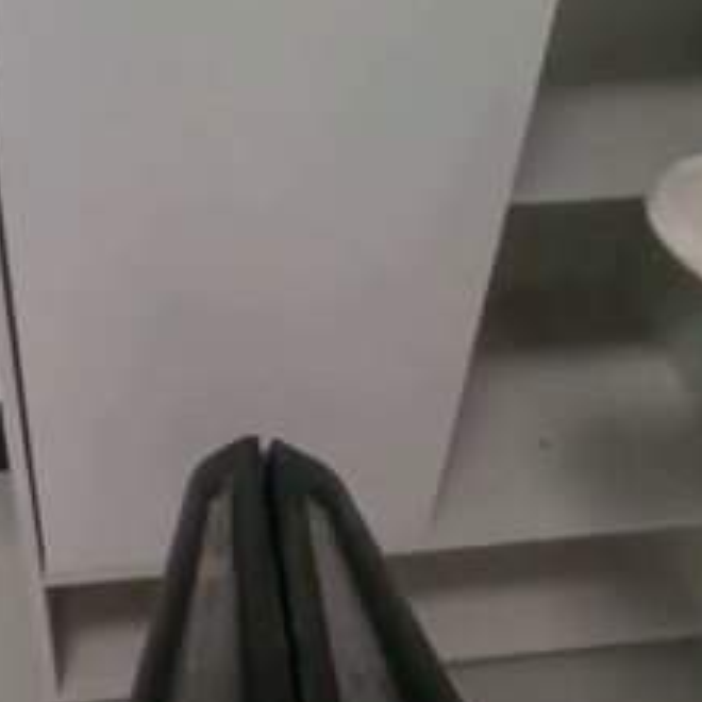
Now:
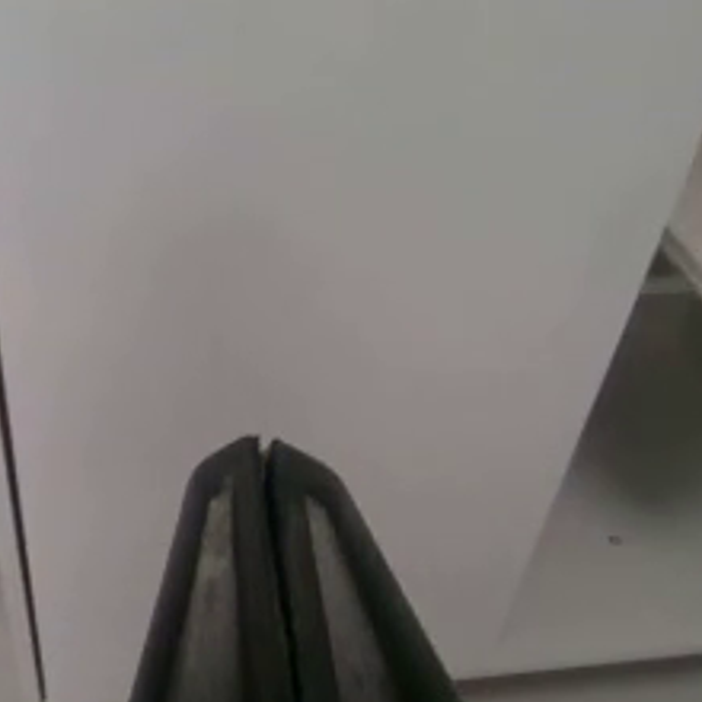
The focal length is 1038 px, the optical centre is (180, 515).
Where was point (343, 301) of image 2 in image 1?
[278, 189]
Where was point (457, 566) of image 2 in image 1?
[390, 434]
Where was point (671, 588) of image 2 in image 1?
[585, 479]
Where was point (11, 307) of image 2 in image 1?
[22, 190]
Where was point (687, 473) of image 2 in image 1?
[601, 390]
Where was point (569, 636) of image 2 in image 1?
[497, 517]
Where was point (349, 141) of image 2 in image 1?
[274, 56]
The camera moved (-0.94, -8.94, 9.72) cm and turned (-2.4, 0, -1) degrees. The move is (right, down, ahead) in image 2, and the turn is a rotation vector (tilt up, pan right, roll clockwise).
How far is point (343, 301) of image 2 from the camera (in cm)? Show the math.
Same point in image 1: (278, 189)
Lens distortion: small
With the camera's turn undone = (278, 189) rotated by (2.4, 0, 1) degrees = (286, 142)
Shift in y = 142 − 301 = -159 px
Pixels from centre = 142 − 515 = -373 px
Depth = (focal length × move down − pixels from centre × move ahead) / shift = (1038 × (-8.94) − (-373) × 9.72) / (-159) = (-9279.72 − (-3625.56)) / (-159) = -5654.16 / (-159) = 35.6 cm
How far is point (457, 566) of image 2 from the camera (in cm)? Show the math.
Same point in image 1: (390, 434)
Lens distortion: small
With the camera's turn undone = (390, 434) rotated by (2.4, 0, 1) degrees = (393, 394)
Shift in y = 394 − 566 = -172 px
Pixels from centre = 394 − 515 = -121 px
Depth = (focal length × move down − pixels from centre × move ahead) / shift = (1038 × (-8.94) − (-121) × 9.72) / (-172) = (-9279.72 − (-1176.12)) / (-172) = -8103.6 / (-172) = 47.1 cm
